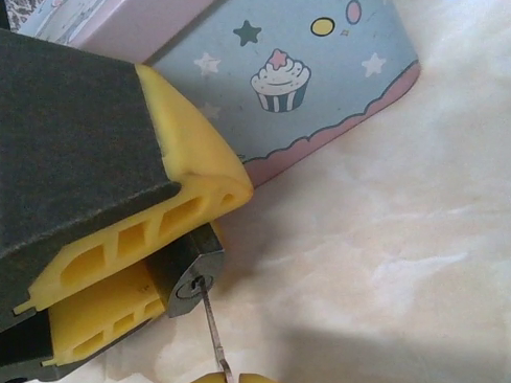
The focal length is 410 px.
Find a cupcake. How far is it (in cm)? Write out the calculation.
Position in the image: (280, 83)
Edges: (263, 107), (301, 62)
Span in pixels = √((301 − 263)² + (107 − 62)²) = 59 px
Actual span ≈ 1.7 cm
Distance from the camera = focal length × actual span ÷ span in pixels = 410 × 1.7 ÷ 59 = 11.8 cm
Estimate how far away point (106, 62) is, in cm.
9.3
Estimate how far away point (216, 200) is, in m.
0.097
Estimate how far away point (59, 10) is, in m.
0.153
